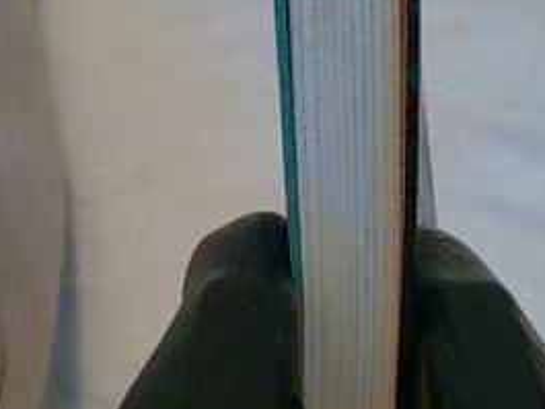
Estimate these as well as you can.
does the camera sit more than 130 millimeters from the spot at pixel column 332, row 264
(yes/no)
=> No.
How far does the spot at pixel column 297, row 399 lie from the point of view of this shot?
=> About 7 centimeters.
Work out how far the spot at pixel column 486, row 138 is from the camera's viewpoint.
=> 39 centimeters from the camera.
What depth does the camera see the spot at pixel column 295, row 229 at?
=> I'd estimate 7 centimeters.
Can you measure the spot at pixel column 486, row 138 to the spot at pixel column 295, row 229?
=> Close to 33 centimeters.
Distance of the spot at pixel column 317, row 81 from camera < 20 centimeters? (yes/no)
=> Yes.
